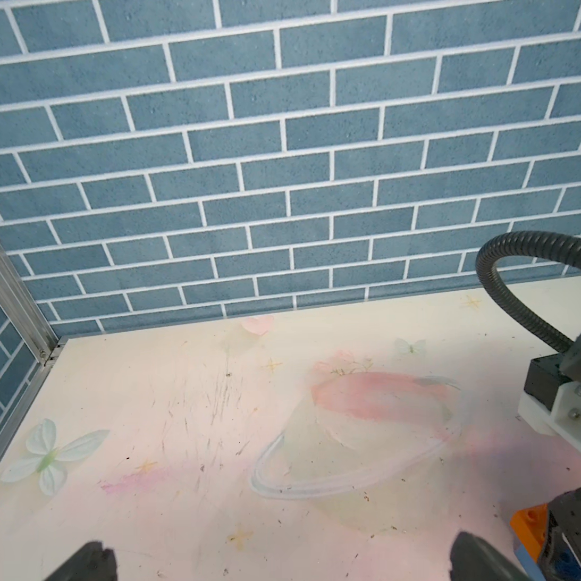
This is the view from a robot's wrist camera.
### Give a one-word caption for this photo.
Workspace

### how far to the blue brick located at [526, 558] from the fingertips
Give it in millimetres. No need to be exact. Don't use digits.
two hundred ninety millimetres

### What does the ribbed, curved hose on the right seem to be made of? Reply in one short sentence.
It seems to be made of dark plastic.

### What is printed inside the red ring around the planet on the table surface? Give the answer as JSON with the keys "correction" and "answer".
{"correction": "The ring around the planet is not red; it is a pale bluish white.", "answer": "A faded planet with a pink patch across its upper part."}

